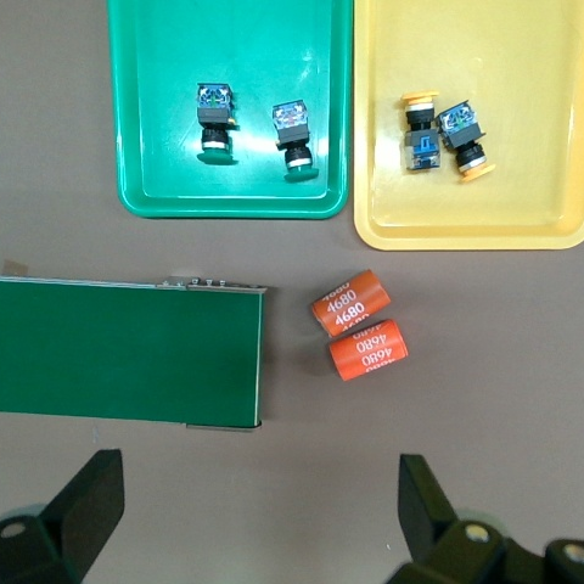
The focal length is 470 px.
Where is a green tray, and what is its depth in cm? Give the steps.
Location: (278, 51)
Opposite edges: (114, 109), (349, 109)
Span in the image = 349 - 114 = 235 px
True span ≈ 25.1 cm
Distance = focal length · true span / span in the image = 470 · 25.1 / 235 = 50.2 cm
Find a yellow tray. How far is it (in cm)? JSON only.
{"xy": [529, 61], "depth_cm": 50.1}
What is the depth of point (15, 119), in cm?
52.8
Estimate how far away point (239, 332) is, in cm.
50.1
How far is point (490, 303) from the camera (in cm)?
55.5
